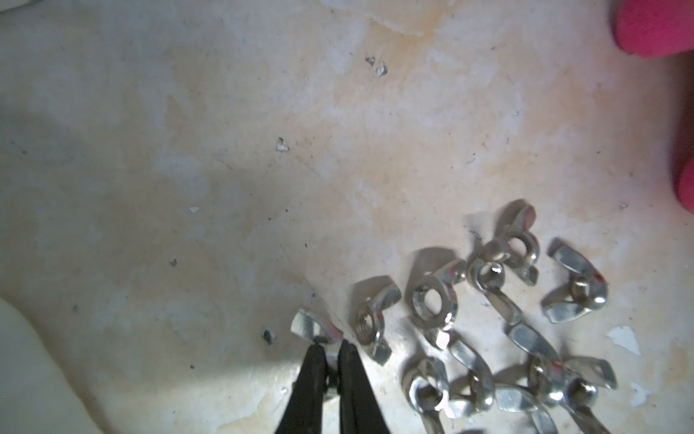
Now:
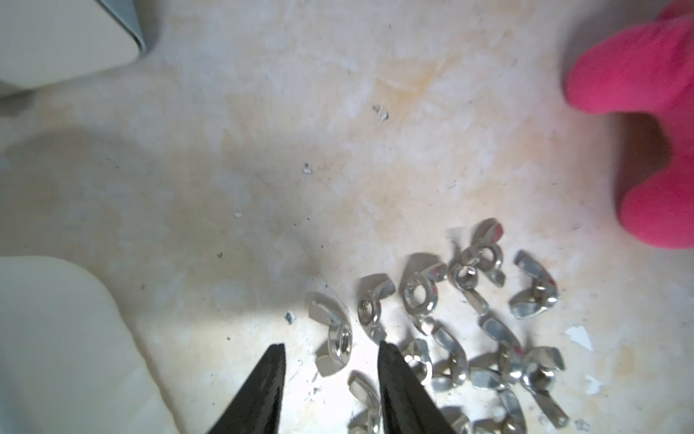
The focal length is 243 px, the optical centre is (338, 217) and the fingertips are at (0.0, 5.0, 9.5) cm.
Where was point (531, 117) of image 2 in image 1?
[571, 66]
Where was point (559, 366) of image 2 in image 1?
[610, 384]
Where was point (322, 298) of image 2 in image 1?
[309, 310]
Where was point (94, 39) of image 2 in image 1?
out of view
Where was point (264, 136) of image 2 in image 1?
[222, 103]
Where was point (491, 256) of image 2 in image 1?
[523, 249]
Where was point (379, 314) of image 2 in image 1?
[382, 328]
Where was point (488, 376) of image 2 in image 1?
[518, 395]
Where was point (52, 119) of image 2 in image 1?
out of view
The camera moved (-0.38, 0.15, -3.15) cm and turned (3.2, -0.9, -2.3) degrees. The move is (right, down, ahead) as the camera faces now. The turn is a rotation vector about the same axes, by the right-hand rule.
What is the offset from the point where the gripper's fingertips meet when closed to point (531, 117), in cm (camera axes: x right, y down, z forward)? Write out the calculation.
Match in image 1: (571, 66)
Lens distortion: small
Without the rotation = (571, 66) rotated by (-3.2, 0.9, 2.3) degrees = (576, 91)
Shift in x = 576 − 531 = 45 px
Pixels from centre = 576 − 338 = 238 px
Depth = (focal length × move right − pixels from centre × move ahead) / shift = (243 × (-0.38) − 238 × (-3.15)) / 45 = (-92.34 − (-749.7)) / 45 = 657.36 / 45 = 14.6 cm
Right of the camera ≈ 11.7 cm
Down from the camera ≈ -5.6 cm
Offset = (right, down, depth) − fingertips = (11.7, -5.6, 14.6) − (0.0, 5.0, 9.5) = (11.7, -10.6, 5.1) cm
Between the fingers? no
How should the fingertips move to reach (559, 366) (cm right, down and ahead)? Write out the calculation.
Match in image 1: (610, 384)
Lens distortion: small
Without the rotation = (610, 384) rotated by (-3.2, 0.9, 2.3) degrees = (623, 420)
Shift in x = 623 − 559 = 64 px
Pixels from centre = 623 − 338 = 285 px
Depth = (focal length × move right − pixels from centre × move ahead) / shift = (243 × (-0.38) − 285 × (-3.15)) / 64 = (-92.34 − (-897.75)) / 64 = 805.41 / 64 = 12.6 cm
Right of the camera ≈ 11.5 cm
Down from the camera ≈ 7.3 cm
Offset = (right, down, depth) − fingertips = (11.5, 7.3, 12.6) − (0.0, 5.0, 9.5) = (11.5, 2.3, 3.1) cm
Between the fingers? no
